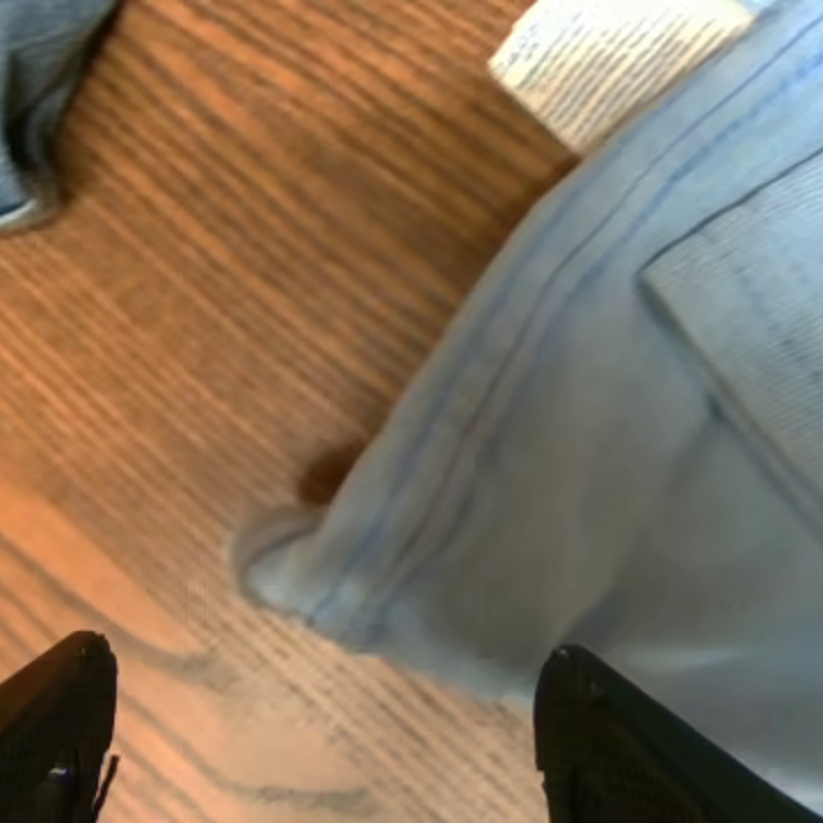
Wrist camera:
Operator: Is the blue fabric at x=707, y=476 located at the right of the gripper, in this picture?
Robot: Yes
Operator: Would the hand remain short of the blue fabric at x=707, y=476 following a 10 millimeters forward move along its axis?
Robot: Yes
